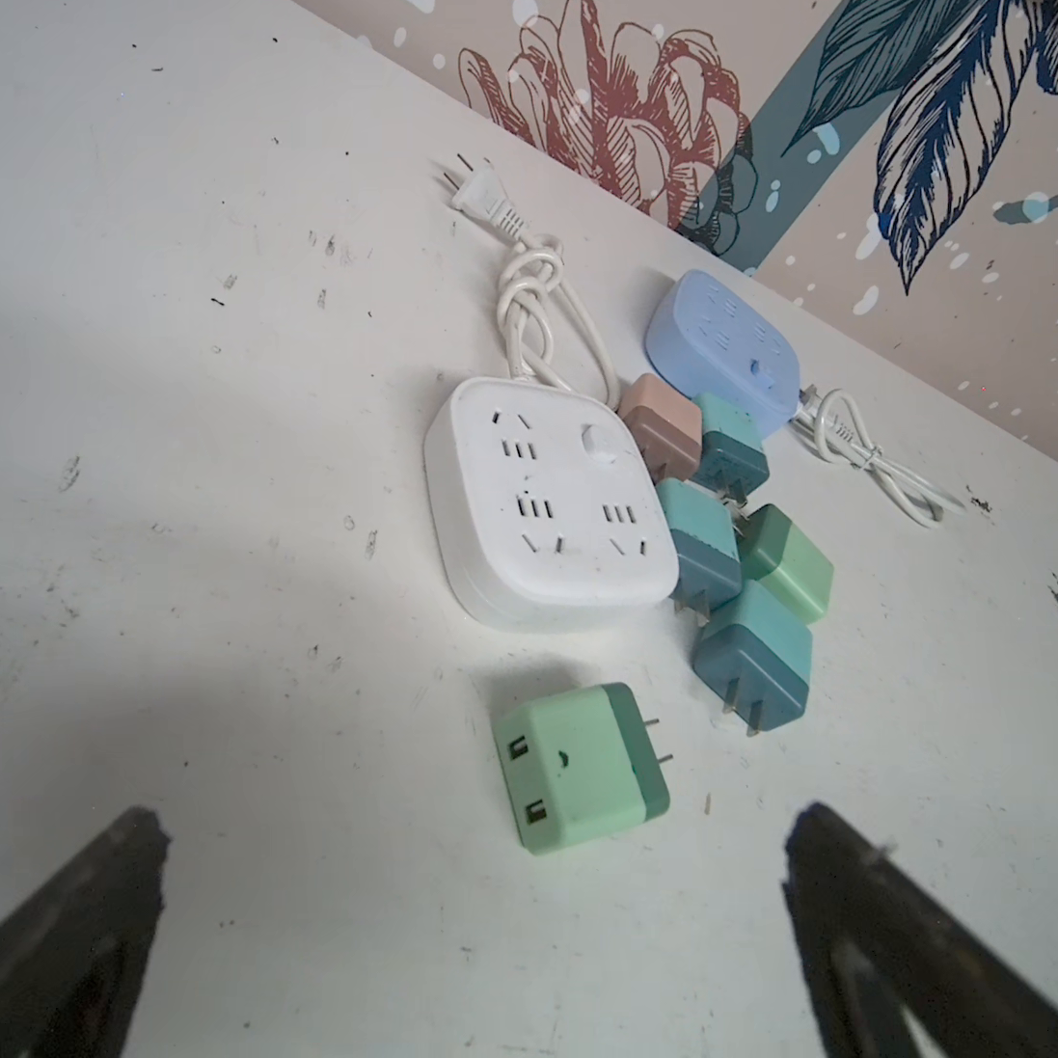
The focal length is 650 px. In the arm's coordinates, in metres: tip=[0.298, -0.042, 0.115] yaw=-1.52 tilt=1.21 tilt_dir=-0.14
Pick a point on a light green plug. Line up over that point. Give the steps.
Light green plug: pixel (583, 767)
Spot straight below the gripper: (276, 931)
Offset right in the image ≈ 0.081 m
Offset up in the image ≈ 0.041 m
Image right, in the arm's axes = (cos(yaw), sin(yaw)) = (cos(-1.52), sin(-1.52)) = (0.051, -0.999)
Image up, in the arm's axes = (-sin(yaw), cos(yaw)) = (0.999, 0.051)
Move = offset right * image right + offset up * image up = 0.081 * (0.051, -0.999) + 0.041 * (0.999, 0.051) = (0.045, -0.079) m
Goal = tip + move = (0.298, -0.042) + (0.045, -0.079) = (0.343, -0.121) m
Distance to move = sqrt(0.045^2 + (-0.079)^2) = 0.091 m
Lined up already (within 0.02 m)? 0.091 >= 0.02, so no
